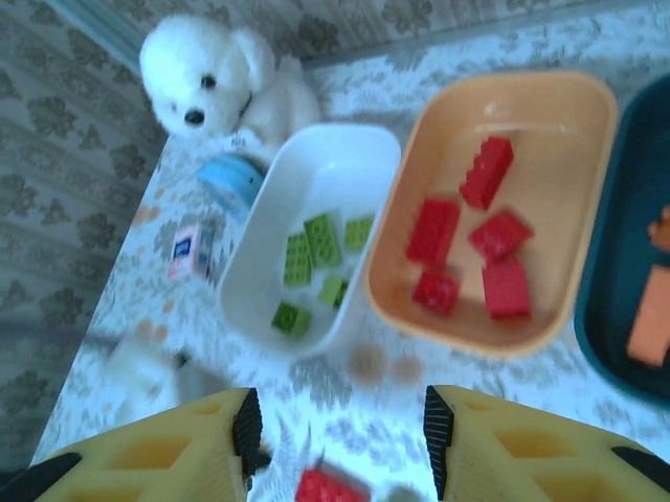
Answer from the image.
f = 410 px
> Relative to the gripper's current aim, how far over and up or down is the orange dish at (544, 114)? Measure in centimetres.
19.3 centimetres right; 2.7 centimetres up
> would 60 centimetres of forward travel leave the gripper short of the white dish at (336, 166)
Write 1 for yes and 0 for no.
0
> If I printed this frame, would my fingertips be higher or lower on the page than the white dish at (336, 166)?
lower
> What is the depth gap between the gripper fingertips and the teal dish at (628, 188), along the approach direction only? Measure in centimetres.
around 24.8 centimetres
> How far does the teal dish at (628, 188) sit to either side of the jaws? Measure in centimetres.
23.7 centimetres right
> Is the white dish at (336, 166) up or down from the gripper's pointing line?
down
